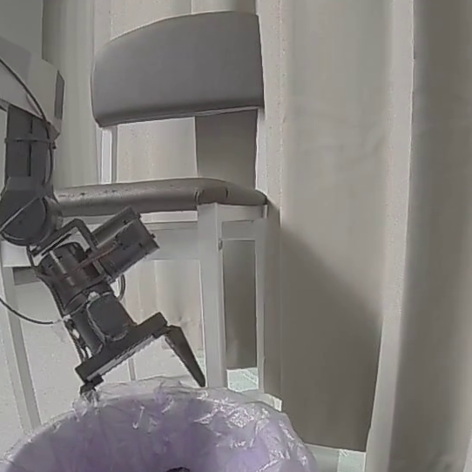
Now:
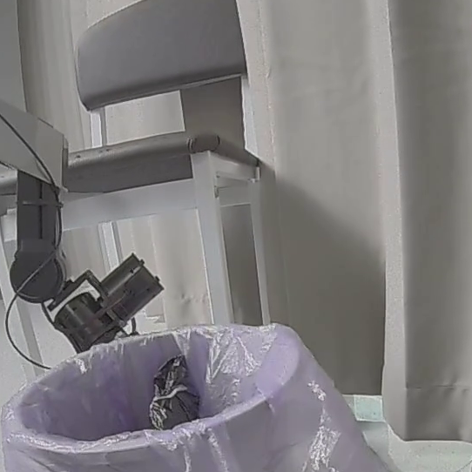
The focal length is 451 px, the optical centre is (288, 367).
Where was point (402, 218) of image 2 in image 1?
[404, 294]
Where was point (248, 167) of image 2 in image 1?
[255, 208]
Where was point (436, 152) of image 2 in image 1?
[446, 231]
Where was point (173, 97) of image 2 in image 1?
[188, 124]
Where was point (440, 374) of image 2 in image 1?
[425, 447]
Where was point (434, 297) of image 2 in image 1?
[428, 374]
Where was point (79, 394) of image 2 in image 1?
[66, 453]
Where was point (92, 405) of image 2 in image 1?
[79, 463]
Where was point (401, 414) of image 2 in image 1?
out of view
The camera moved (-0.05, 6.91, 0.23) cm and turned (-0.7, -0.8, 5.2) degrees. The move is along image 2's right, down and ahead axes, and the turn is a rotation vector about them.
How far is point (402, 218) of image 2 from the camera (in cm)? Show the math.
In image 1: (404, 294)
Lens distortion: too large to triangulate
Depth ≈ 49.0 cm
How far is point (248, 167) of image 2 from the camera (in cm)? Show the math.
In image 1: (255, 208)
Lens distortion: too large to triangulate
Depth ≈ 66.9 cm
